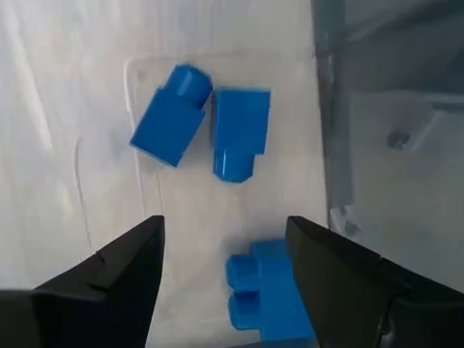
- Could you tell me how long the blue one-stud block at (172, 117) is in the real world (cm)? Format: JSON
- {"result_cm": 5.7}
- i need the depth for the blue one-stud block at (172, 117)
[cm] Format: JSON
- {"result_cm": 18.5}
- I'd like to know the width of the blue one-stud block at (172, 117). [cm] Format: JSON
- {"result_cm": 3.1}
